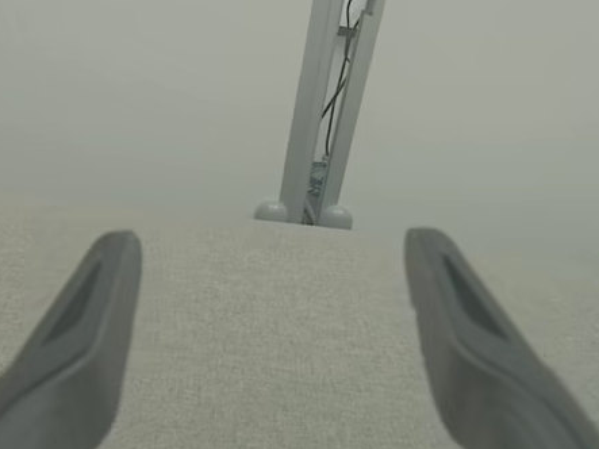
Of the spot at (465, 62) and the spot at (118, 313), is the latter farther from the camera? no
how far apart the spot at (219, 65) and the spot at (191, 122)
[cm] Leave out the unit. 7.1
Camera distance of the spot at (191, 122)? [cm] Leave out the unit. 72.3
